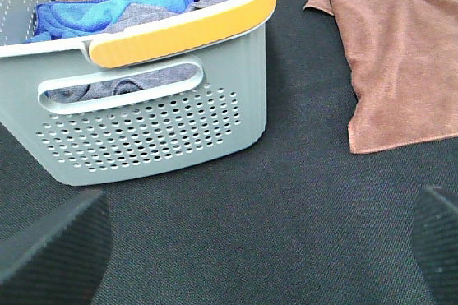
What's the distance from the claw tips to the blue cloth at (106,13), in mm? The blue cloth at (106,13) is 425 millimeters away.
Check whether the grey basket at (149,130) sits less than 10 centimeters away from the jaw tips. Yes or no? no
